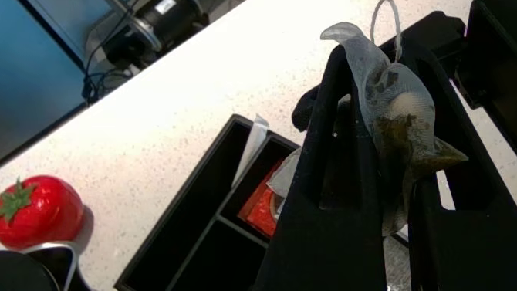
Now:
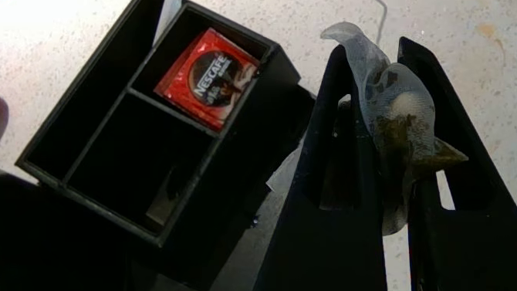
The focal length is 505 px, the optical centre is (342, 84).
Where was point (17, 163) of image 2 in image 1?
[115, 285]
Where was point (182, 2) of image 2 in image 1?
[267, 134]
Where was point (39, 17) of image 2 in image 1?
[123, 129]
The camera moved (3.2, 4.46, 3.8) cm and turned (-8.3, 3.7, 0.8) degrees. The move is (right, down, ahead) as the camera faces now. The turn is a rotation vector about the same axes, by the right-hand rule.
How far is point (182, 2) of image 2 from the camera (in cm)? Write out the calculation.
Same point in image 1: (267, 134)
Lens distortion: small
Without the rotation = (267, 134) rotated by (8.3, -3.7, -0.8) degrees = (234, 62)
Shift in y = 62 - 2 = 60 px
Pixels from centre = 62 - 84 = -22 px
Depth = (focal length * move down - pixels from centre * move ahead) / shift = (505 * 4.46 - (-22) * 3.8) / 60 = (2252.3 - (-83.6)) / 60 = 2335.9 / 60 = 38.9 cm
